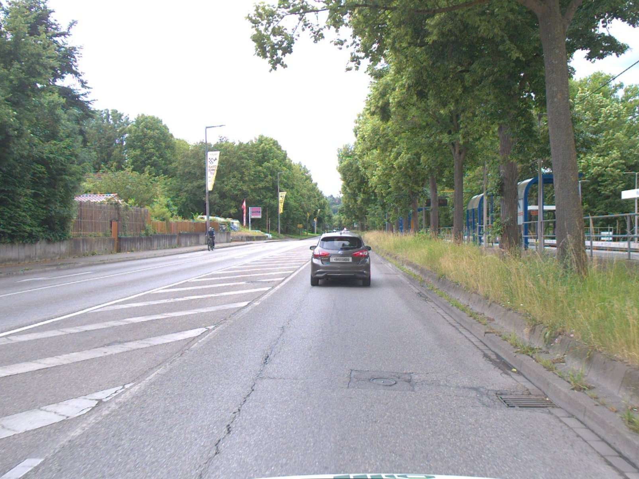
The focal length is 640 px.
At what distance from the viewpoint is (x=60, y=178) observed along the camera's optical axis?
28.7m

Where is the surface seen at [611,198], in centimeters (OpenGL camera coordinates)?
(2408, 325, -5217)

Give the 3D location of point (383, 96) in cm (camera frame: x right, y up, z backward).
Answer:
(208, 442, -2086)

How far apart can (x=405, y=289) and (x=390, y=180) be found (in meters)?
21.6

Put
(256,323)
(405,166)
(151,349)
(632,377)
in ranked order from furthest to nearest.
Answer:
1. (405,166)
2. (256,323)
3. (151,349)
4. (632,377)

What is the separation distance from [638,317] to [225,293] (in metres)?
11.4

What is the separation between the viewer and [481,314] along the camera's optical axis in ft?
35.5

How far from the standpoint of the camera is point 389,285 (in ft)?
62.7

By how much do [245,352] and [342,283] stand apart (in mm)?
11484

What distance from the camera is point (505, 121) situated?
16.8 meters

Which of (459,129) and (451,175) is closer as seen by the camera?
(459,129)

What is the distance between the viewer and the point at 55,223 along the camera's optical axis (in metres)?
31.1

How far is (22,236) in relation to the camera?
90.4 ft

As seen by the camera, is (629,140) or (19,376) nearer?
(19,376)

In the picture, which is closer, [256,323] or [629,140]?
[256,323]

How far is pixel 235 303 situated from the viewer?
13.6 metres

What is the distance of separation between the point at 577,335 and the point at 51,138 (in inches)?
1065

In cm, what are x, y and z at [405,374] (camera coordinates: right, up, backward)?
(95, -143, -714)

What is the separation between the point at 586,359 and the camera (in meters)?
6.65

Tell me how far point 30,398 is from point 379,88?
16846 millimetres

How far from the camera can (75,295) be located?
1521cm

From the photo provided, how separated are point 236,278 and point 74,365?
14.0 m

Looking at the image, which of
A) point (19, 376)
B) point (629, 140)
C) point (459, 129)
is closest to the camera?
point (19, 376)
